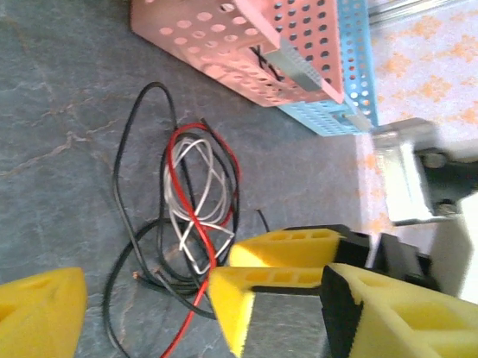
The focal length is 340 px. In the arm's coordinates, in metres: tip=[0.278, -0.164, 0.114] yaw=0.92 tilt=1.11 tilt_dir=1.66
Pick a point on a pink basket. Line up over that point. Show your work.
Pink basket: pixel (249, 15)
Where the gripper would land: (14, 262)
Error right in the image ≈ 0.072 m
Error up in the image ≈ 0.129 m
Image right, in the arm's axes = (cos(yaw), sin(yaw)) = (cos(0.92), sin(0.92)) = (0.606, 0.796)
Image up, in the arm's axes = (-sin(yaw), cos(yaw)) = (-0.796, 0.606)
Move = error right * image right + error up * image up = 0.072 * (0.606, 0.796) + 0.129 * (-0.796, 0.606) = (-0.059, 0.135) m
New position = tip + move = (0.278, -0.164) + (-0.059, 0.135) = (0.219, -0.029) m
Distance to move = sqrt((-0.059)^2 + 0.135^2) = 0.147 m
Already lined up (within 0.02 m)? 0.147 >= 0.02, so no
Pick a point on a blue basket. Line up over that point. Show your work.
Blue basket: pixel (328, 117)
Where the gripper would land: (14, 262)
Error right in the image ≈ 0.342 m
Error up in the image ≈ 0.146 m
Image right, in the arm's axes = (cos(yaw), sin(yaw)) = (cos(0.92), sin(0.92)) = (0.606, 0.796)
Image up, in the arm's axes = (-sin(yaw), cos(yaw)) = (-0.796, 0.606)
Move = error right * image right + error up * image up = 0.342 * (0.606, 0.796) + 0.146 * (-0.796, 0.606) = (0.091, 0.361) m
New position = tip + move = (0.278, -0.164) + (0.091, 0.361) = (0.369, 0.197) m
Distance to move = sqrt(0.091^2 + 0.361^2) = 0.372 m
Already lined up (within 0.02 m)? 0.372 >= 0.02, so no
